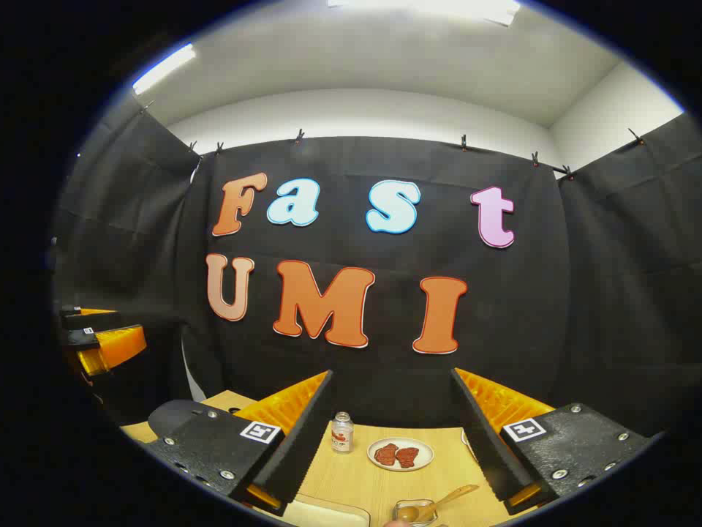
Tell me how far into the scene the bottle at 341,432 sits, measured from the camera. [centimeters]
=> Roughly 45.7 cm.
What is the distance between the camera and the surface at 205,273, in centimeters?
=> About 87.1 cm from the camera.
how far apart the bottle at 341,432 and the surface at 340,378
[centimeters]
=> Around 26.2 cm.
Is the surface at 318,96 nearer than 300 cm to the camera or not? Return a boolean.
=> True
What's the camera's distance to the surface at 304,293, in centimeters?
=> That's 77.9 cm.
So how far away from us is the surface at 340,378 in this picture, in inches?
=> Roughly 28.1 in.
